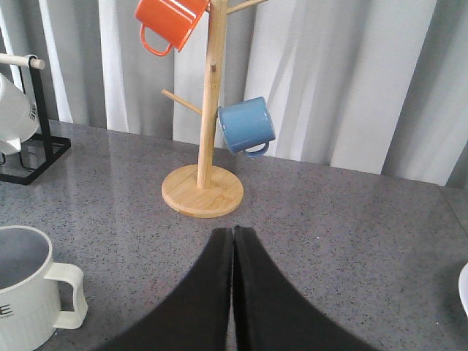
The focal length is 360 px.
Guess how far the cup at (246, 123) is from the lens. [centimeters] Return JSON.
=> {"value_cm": 49.1}
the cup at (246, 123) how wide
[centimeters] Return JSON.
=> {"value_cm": 6.9}
